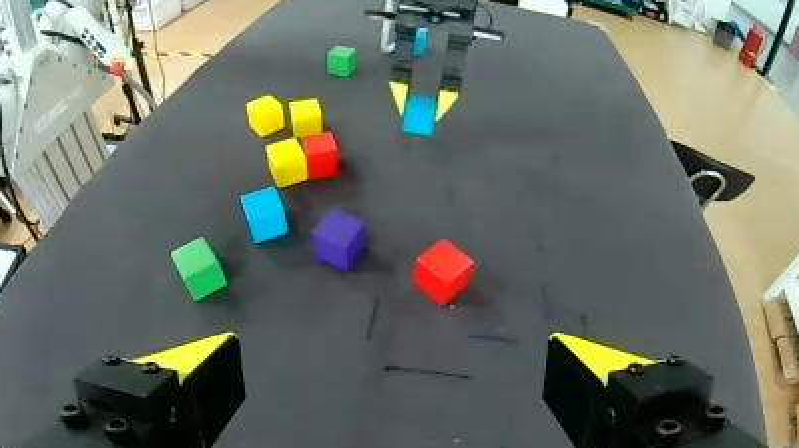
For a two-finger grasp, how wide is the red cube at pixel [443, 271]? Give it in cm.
4.0 cm
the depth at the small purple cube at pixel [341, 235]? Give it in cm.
30.5 cm
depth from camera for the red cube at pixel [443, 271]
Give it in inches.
11.4 in
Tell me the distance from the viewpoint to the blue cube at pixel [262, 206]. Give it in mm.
321 mm
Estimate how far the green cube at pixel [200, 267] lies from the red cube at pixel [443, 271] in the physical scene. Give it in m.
0.173 m
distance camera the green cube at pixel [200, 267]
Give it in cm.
27.0 cm
